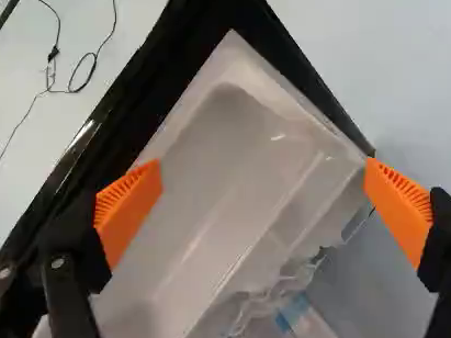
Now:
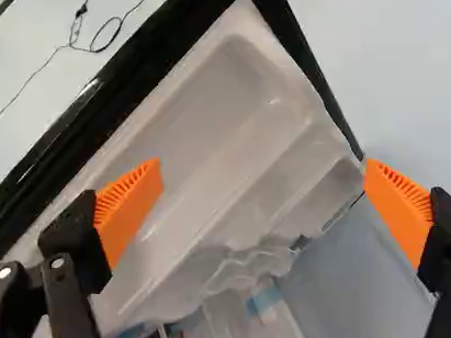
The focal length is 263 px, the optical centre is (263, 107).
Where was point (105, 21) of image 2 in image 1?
[80, 59]
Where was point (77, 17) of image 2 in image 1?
[50, 60]
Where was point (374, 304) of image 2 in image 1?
[404, 292]
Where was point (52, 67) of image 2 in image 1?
[34, 116]
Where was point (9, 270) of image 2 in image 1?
on the gripper
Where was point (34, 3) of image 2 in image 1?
[4, 55]
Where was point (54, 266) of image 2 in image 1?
on the gripper
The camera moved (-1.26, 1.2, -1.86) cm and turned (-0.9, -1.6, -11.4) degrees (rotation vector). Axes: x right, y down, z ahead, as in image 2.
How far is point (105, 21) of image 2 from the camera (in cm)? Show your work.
Same point in image 1: (80, 59)
Lens distortion: small
Without the rotation = (80, 59) rotated by (0.9, 1.6, 11.4) degrees = (103, 22)
Shift in x = 103 - 105 = -2 px, too small to triangulate
Depth ≈ 207.9 cm
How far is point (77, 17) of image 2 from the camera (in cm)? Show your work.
Same point in image 1: (50, 60)
Lens distortion: small
Without the rotation = (50, 60) rotated by (0.9, 1.6, 11.4) degrees = (75, 17)
Shift in x = 75 - 77 = -2 px, too small to triangulate
Depth ≈ 233.9 cm
